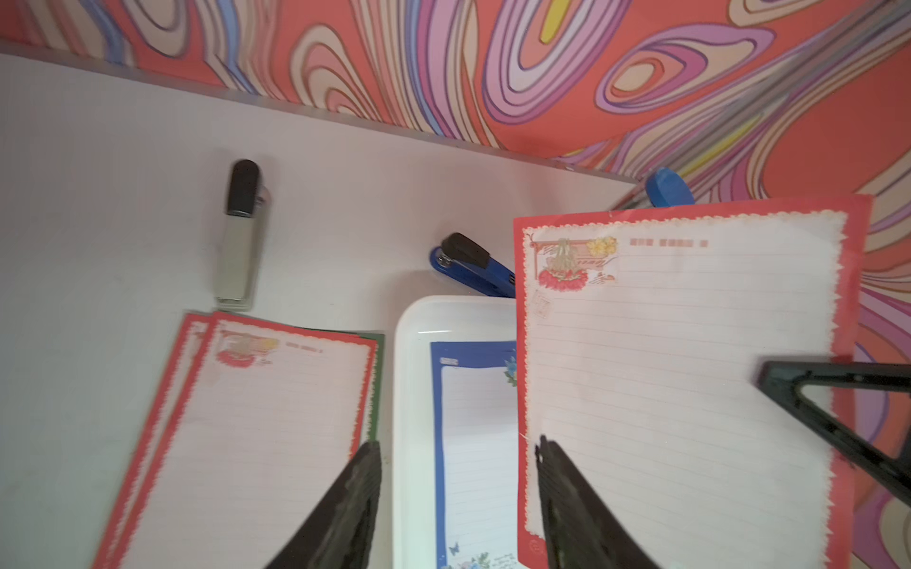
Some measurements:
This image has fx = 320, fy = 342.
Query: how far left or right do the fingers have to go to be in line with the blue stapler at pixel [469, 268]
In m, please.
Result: right 0.017 metres
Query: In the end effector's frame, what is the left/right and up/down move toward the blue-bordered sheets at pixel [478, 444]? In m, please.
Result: right 0.026 metres and down 0.254 metres
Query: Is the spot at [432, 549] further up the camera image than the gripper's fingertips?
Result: no
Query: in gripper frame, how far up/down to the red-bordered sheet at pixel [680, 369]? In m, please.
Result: down 0.040 metres
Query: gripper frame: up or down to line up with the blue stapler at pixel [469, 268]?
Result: down
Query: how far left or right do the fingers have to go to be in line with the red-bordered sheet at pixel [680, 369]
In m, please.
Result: right 0.131 metres
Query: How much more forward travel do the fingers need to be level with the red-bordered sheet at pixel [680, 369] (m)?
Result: 0.082 metres
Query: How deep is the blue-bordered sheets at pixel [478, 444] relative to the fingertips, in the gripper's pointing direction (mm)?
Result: 199 millimetres
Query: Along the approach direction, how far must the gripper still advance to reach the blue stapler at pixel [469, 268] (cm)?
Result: 34.6 centimetres
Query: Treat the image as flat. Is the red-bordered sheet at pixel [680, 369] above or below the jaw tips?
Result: above
